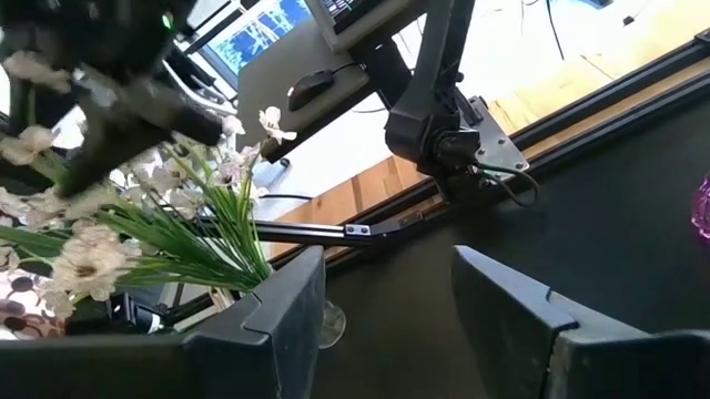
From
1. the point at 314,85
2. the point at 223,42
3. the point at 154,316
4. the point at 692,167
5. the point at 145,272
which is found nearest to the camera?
the point at 145,272

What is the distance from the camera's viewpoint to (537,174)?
454mm

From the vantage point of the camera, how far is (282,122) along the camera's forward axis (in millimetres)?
804

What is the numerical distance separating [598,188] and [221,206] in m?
0.406

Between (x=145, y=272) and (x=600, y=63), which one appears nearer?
(x=145, y=272)

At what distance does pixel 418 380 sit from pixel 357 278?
0.167 meters

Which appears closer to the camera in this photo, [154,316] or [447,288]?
[447,288]

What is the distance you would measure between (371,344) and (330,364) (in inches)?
2.43

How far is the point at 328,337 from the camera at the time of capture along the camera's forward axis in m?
0.479

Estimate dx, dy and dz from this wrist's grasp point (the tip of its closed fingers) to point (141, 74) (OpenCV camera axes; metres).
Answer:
(-0.142, -0.093, 0.104)

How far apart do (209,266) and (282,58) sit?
2.779 ft

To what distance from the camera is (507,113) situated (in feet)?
1.766

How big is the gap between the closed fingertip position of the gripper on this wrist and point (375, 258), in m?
0.417

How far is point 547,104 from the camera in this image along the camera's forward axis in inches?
19.89

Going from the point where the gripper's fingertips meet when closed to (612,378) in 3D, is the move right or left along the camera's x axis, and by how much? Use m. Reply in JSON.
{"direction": "right", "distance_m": 0.024}

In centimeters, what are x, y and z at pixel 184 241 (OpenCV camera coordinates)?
(-15.0, 3.5, 30.5)

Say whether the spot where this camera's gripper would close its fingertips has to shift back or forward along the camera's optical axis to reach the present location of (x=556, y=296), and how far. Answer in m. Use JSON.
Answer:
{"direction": "back", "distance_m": 0.036}

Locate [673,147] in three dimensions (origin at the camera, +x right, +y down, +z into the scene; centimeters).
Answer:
(34.2, -5.6, 39.0)

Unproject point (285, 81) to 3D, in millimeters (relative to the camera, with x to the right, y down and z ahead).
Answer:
(-191, -298, 905)

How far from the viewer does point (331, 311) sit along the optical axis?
496 millimetres

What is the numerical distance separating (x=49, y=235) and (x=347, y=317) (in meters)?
0.340

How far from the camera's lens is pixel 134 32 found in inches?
8.71

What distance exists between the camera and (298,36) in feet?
3.524

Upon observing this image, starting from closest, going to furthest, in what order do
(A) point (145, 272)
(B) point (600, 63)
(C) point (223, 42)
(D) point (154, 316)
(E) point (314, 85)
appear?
1. (A) point (145, 272)
2. (B) point (600, 63)
3. (D) point (154, 316)
4. (E) point (314, 85)
5. (C) point (223, 42)

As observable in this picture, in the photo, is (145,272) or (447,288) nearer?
(145,272)

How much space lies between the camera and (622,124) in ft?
1.391

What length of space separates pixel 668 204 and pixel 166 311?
0.763 m
